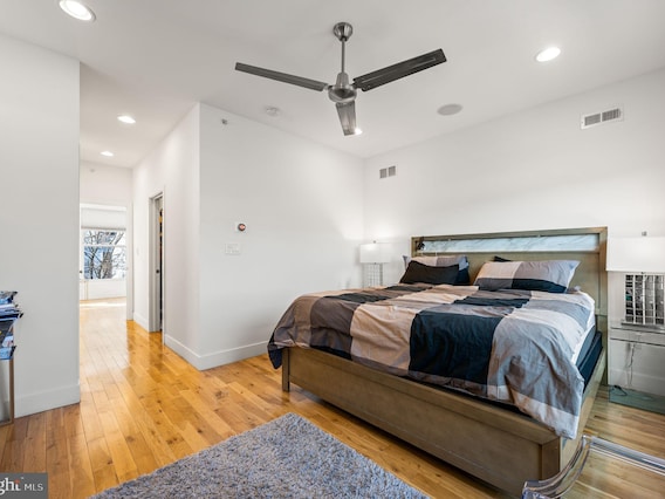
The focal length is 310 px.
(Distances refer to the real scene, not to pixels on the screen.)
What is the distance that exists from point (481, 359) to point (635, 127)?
2.86 meters

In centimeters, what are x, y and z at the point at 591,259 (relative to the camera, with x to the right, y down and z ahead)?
(250, 10, 290)

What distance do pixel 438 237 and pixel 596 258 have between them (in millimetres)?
1666

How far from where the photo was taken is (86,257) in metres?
8.42

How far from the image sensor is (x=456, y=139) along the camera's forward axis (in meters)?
3.97

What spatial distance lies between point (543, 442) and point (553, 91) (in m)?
3.19

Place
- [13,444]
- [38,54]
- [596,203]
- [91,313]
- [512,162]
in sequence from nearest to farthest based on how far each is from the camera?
[13,444] < [38,54] < [596,203] < [512,162] < [91,313]

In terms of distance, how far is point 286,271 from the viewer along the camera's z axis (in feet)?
13.1

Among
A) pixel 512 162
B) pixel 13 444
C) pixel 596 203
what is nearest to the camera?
pixel 13 444

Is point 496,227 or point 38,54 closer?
point 38,54

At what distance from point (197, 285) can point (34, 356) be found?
1284mm

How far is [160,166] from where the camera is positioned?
434 cm

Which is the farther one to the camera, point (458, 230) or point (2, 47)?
point (458, 230)

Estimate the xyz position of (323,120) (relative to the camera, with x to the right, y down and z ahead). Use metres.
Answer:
(-0.10, -1.53, 3.67)

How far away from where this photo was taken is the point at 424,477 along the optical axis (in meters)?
1.61

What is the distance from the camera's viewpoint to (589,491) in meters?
1.48

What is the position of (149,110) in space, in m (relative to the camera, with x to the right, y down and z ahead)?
(-2.01, -1.53, 3.48)

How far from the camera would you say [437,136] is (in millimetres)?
4151

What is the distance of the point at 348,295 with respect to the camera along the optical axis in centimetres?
257

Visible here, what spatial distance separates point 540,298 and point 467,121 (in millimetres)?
2299

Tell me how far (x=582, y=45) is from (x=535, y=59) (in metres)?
0.30

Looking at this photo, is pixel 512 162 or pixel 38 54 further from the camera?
pixel 512 162

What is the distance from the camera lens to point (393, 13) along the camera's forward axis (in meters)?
2.04
